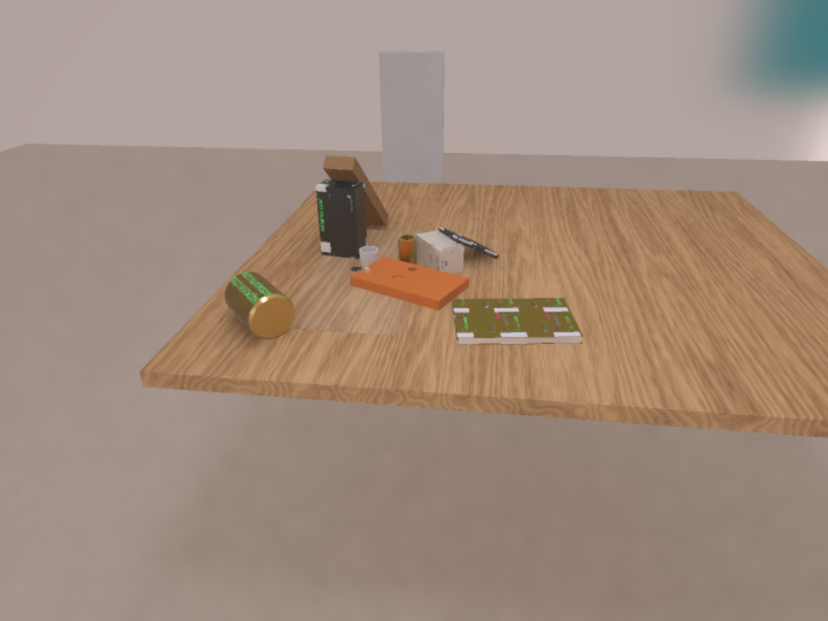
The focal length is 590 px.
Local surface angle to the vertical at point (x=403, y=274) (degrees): 87
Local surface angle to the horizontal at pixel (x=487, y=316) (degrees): 0
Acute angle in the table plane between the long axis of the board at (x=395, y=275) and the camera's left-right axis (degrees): 33
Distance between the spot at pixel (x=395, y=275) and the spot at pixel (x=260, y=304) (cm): 28.0
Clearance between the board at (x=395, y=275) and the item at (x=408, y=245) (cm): 1.1
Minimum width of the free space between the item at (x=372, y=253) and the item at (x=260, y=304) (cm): 21.4
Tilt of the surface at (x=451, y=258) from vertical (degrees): 0
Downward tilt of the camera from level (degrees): 28
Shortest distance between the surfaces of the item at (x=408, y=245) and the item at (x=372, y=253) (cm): 3.8
